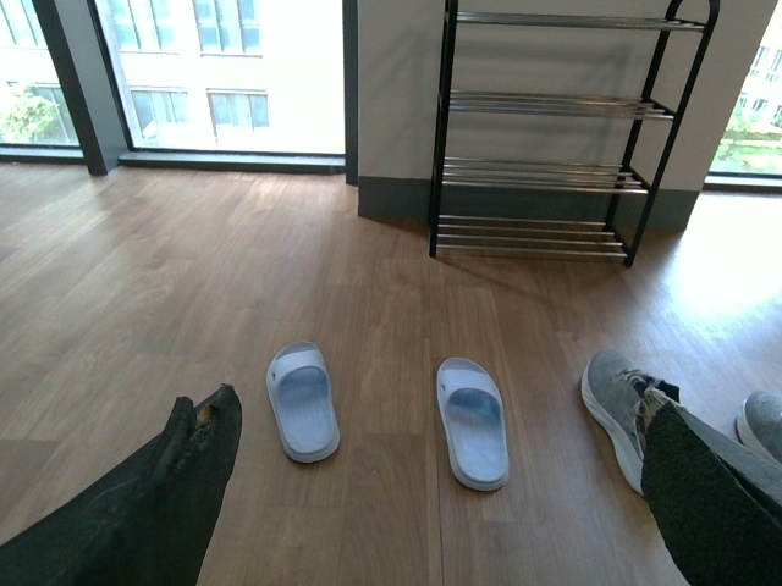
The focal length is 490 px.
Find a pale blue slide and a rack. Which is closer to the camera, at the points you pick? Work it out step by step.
Pale blue slide: pixel (297, 377), depth ≈ 76.0 cm
Rack: pixel (617, 180), depth ≈ 126.8 cm
Comparison: 76.0 < 126.8
Closer to the camera: pale blue slide
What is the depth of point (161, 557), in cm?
7.3
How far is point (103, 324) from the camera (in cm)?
94.2
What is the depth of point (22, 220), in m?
1.39
